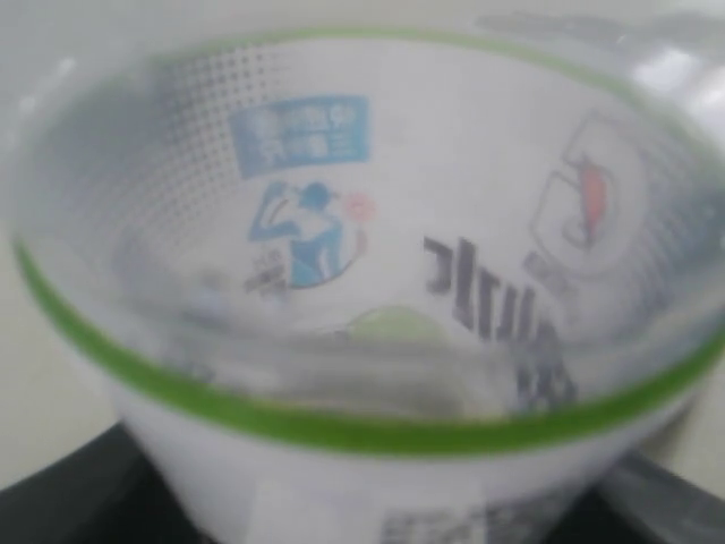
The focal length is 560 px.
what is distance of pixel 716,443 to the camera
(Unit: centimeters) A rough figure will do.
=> Roughly 16 cm
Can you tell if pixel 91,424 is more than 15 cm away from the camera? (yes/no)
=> Yes
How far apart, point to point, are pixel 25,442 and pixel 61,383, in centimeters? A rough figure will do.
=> Roughly 3 cm
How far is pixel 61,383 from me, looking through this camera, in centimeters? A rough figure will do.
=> Roughly 24 cm
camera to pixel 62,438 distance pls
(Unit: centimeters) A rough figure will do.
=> Roughly 22 cm
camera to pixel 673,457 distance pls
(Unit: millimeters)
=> Roughly 162 mm
